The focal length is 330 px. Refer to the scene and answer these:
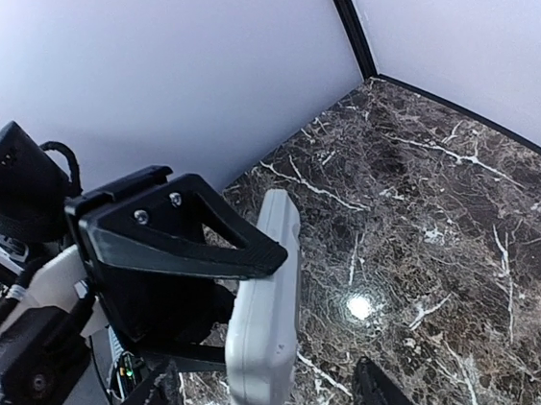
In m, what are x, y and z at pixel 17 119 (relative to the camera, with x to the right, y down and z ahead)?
(-0.475, -0.159, 0.480)

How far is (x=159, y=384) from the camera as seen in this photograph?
73 millimetres

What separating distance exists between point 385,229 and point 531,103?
33.3 cm

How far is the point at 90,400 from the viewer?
1.663 feet

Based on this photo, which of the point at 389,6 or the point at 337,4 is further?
the point at 337,4

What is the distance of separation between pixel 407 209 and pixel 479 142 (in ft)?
0.625

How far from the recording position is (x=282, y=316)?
10.9 centimetres

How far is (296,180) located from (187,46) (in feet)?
1.114

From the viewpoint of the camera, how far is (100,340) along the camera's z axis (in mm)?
601

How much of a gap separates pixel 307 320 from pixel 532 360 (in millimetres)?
313

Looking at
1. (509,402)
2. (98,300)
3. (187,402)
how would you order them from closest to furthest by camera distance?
1. (98,300)
2. (509,402)
3. (187,402)

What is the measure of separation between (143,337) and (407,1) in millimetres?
659

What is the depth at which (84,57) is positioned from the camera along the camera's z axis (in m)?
0.493

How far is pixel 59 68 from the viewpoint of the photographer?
0.480 metres

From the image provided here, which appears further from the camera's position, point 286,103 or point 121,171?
point 286,103

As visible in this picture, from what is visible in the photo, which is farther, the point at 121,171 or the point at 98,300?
the point at 121,171

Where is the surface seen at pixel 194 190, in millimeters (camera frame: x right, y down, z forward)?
(-37, -6, 156)

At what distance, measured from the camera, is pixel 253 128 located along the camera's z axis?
733 mm

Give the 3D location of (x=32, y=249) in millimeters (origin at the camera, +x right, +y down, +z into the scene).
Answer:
(-183, 35, 205)

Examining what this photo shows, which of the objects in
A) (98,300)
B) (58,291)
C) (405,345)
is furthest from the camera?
(405,345)

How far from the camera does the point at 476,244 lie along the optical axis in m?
0.396

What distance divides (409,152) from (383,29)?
0.298 metres

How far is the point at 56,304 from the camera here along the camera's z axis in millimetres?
132
